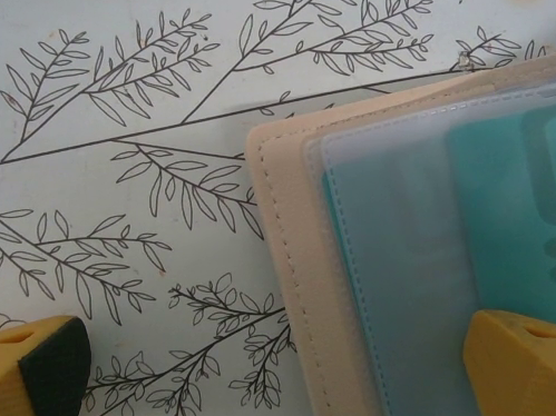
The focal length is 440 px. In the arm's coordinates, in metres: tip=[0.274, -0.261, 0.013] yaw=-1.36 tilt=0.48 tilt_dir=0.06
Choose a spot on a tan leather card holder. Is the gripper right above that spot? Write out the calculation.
Tan leather card holder: pixel (278, 228)
Where the gripper would land: (274, 327)
Offset right in the image ~ 0.002 m
Offset up in the image ~ 0.022 m
Image right, in the arm's axes = (cos(yaw), sin(yaw)) = (cos(-1.36), sin(-1.36)) = (0.209, -0.978)
Image up, in the arm's axes = (-sin(yaw), cos(yaw)) = (0.978, 0.209)
Move = offset right * image right + offset up * image up = 0.002 * (0.209, -0.978) + 0.022 * (0.978, 0.209) = (0.022, 0.003) m
Target = tip + move = (0.274, -0.261) + (0.022, 0.003) = (0.296, -0.258) m
Distance to move = sqrt(0.022**2 + 0.003**2) = 0.022 m
Lined up (within 0.02 m)? 0.022 >= 0.02, so no
